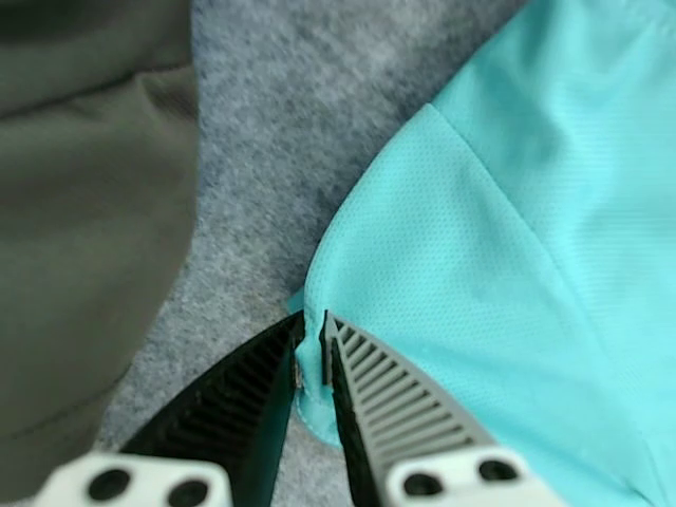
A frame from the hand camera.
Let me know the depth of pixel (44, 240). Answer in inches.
4.9 inches
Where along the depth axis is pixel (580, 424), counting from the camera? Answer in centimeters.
14.7 centimeters
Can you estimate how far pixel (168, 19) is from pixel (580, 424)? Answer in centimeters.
16.3 centimeters
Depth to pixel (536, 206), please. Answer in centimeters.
13.2 centimeters
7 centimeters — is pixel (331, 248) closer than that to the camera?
nope
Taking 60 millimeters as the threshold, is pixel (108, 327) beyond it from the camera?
yep
